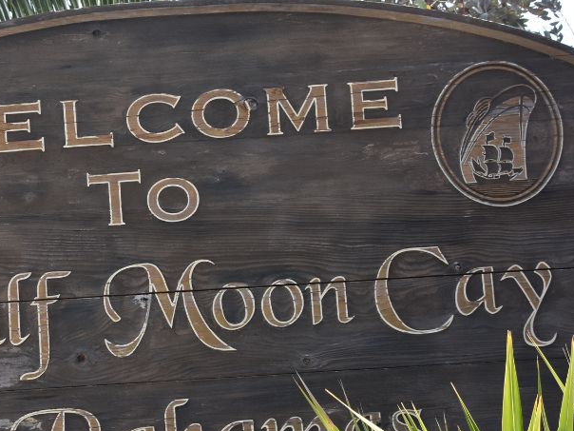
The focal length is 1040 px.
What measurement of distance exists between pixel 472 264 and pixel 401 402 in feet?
1.20

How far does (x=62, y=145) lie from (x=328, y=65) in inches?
26.1

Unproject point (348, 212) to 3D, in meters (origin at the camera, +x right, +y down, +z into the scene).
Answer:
(0.14, -0.01, 2.49)

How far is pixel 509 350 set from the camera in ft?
5.75

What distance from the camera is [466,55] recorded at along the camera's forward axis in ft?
8.38

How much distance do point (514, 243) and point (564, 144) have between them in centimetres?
27

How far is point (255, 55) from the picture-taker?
8.22 ft

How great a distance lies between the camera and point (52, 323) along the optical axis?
239 cm

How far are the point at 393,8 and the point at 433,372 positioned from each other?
34.3 inches

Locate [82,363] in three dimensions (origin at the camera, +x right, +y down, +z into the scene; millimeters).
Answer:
(-475, 345, 2386)

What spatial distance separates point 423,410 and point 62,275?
0.90 metres

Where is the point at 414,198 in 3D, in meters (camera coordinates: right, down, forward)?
(0.30, -0.04, 2.51)

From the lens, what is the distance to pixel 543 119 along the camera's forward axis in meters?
2.56

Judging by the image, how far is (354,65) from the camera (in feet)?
8.29

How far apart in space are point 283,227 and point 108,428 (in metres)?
0.62

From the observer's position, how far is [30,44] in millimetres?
2459

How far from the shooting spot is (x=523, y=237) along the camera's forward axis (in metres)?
2.53

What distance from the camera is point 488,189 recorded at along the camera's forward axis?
253cm
